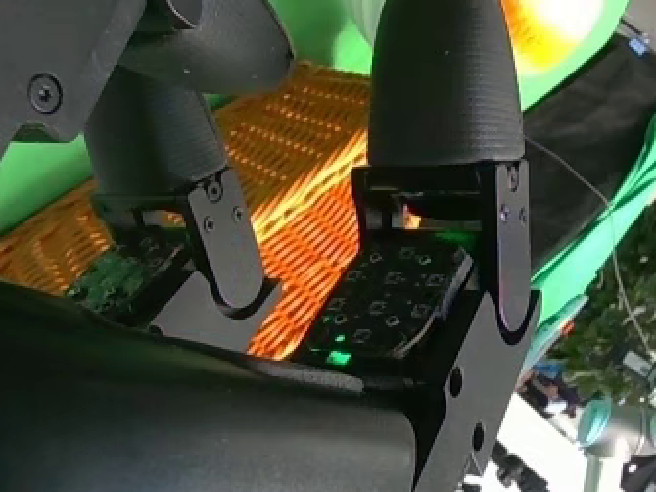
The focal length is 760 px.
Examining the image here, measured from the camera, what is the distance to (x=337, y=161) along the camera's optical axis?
0.358 meters

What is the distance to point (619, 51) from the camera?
125.0 cm

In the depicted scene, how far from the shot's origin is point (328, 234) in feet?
1.766

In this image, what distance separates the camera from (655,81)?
1218 mm

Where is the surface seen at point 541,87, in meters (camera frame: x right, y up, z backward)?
(0.225, 0.167, -0.776)

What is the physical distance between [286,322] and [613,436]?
4.147 ft

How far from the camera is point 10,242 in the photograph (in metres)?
0.369

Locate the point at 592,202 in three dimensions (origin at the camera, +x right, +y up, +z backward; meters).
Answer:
(0.411, 0.067, -1.140)

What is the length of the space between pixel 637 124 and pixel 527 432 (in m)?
1.098

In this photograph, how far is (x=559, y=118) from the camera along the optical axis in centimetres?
119.8

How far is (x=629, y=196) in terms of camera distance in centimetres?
118.4

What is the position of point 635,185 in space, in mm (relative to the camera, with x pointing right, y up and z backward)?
(502, 99, -1185)

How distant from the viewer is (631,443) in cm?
152.4

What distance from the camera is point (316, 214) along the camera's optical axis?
0.540 m
